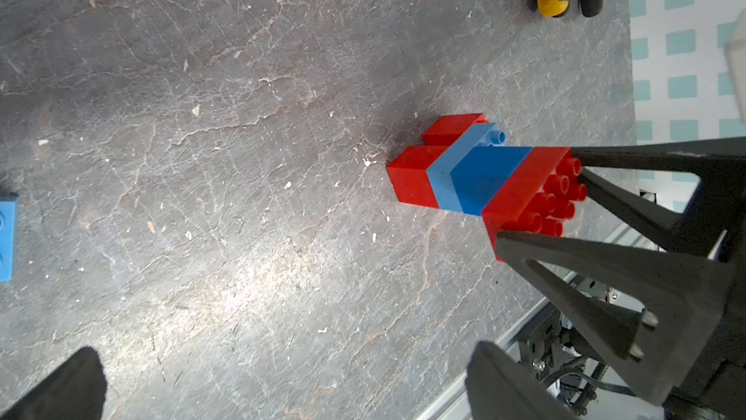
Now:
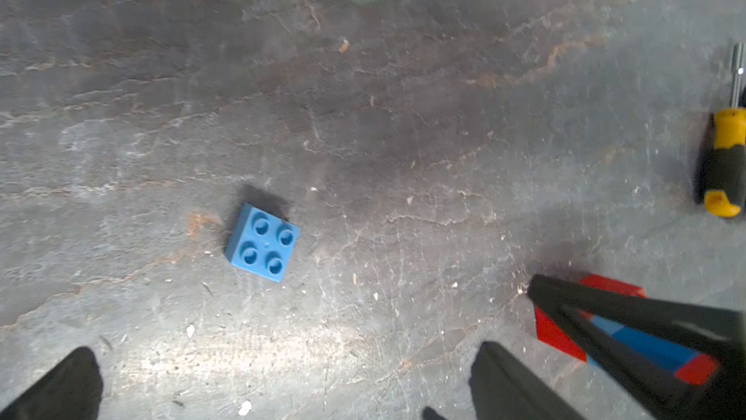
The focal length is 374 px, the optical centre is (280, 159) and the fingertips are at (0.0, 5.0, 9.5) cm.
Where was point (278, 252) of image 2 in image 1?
out of view
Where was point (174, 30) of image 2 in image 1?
out of view
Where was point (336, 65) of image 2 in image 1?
out of view
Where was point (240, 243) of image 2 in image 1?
out of view
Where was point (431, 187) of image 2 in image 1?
[221, 86]
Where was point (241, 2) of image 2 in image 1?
out of view
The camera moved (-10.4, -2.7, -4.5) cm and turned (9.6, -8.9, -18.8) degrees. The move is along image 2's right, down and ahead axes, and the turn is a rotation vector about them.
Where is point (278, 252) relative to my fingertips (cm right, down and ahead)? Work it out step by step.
Match in image 1: out of view, so can't triangulate
Depth ≈ 21.4 cm
Right of the camera ≈ -0.1 cm
Down from the camera ≈ 5.0 cm
From the fingertips = (right, down, depth) - fingertips = (-0.1, 5.0, 21.4) - (0.0, 5.0, 9.5) = (-0.1, 0.0, 11.9) cm
Is that point where the fingertips would close? no
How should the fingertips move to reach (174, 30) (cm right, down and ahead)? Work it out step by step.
Match in image 1: out of view, so can't triangulate
Depth ≈ 20.8 cm
Right of the camera ≈ -5.9 cm
Down from the camera ≈ -6.7 cm
From the fingertips = (right, down, depth) - fingertips = (-5.9, -6.7, 20.8) - (0.0, 5.0, 9.5) = (-5.9, -11.7, 11.3) cm
Is that point where the fingertips would close? no
